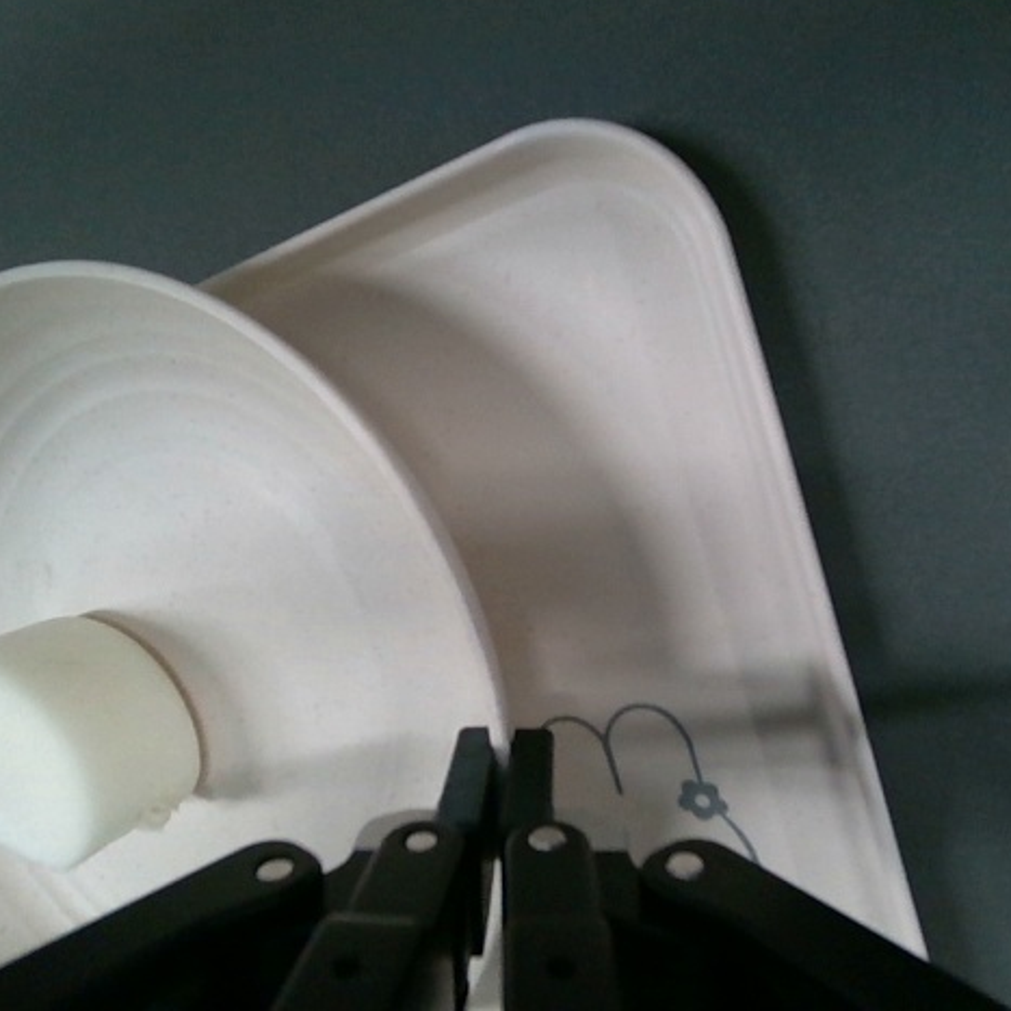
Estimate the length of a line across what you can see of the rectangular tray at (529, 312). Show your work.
Real size ~ 18.4 cm
Opposite edges: (416, 180), (917, 918)
Size in pixels = sqrt((917 - 416)**2 + (918 - 180)**2) = 892 px
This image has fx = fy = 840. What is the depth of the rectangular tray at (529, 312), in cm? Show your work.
Depth = focal length * real size / size in pixels = 840 * 18.4 / 892 = 17.3 cm
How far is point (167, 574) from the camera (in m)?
0.194
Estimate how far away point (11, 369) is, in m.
0.182
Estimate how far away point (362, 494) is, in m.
0.172
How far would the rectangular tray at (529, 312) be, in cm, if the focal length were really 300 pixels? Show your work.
Depth = focal length * real size / size in pixels = 300 * 18.4 / 892 = 6.2 cm
